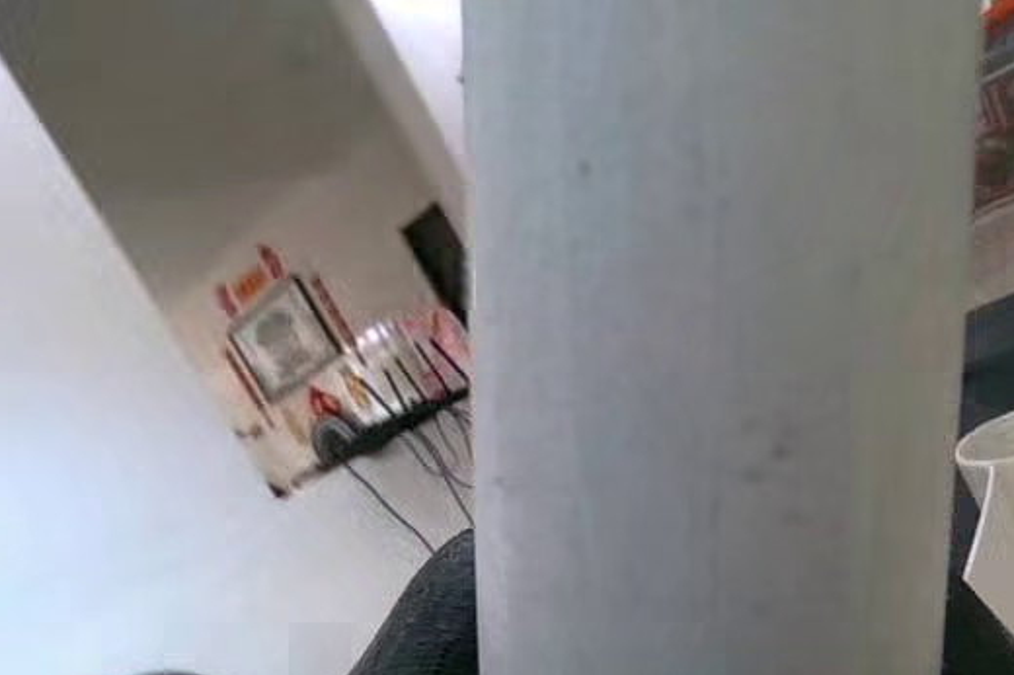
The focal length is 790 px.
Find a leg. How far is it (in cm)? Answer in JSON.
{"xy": [718, 469], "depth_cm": 5.3}
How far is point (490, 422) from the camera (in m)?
0.059
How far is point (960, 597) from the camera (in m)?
0.072
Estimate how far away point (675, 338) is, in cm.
5.3
